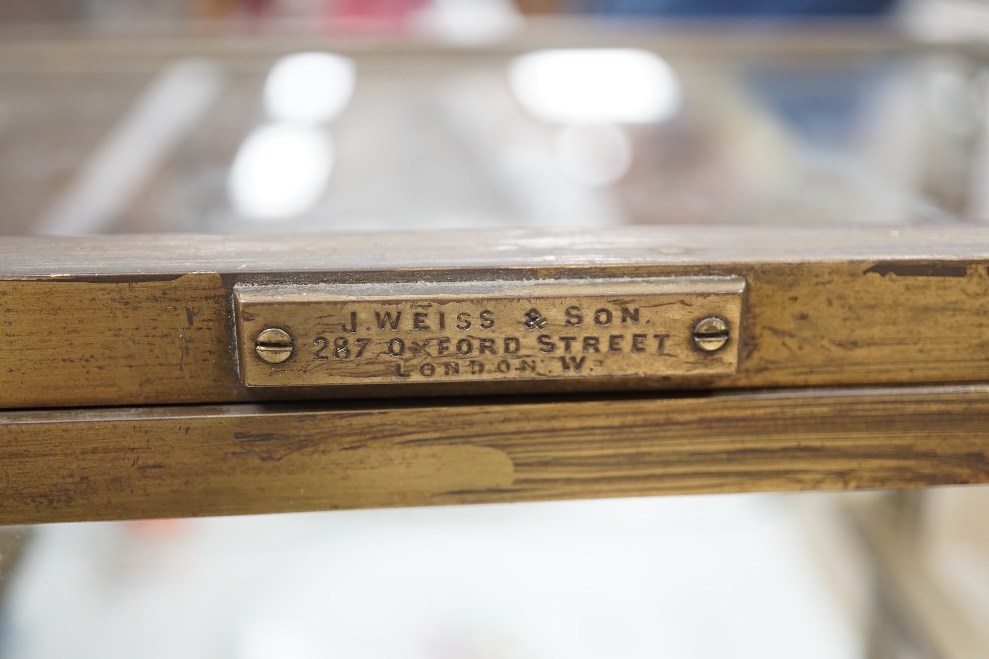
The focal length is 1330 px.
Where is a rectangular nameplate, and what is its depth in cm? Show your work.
Pixel: (488, 332)
Edges: (238, 336), (737, 324)
Size in pixels = sqrt((737 - 238)^2 + (336 - 324)^2) = 499 px
Physical size ≈ 6.4 cm
Distance = focal length * physical size / size in pixels = 1330 * 6.4 / 499 = 17.1 cm
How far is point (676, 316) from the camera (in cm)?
17.1
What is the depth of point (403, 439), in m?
0.178
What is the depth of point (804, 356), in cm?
17.7
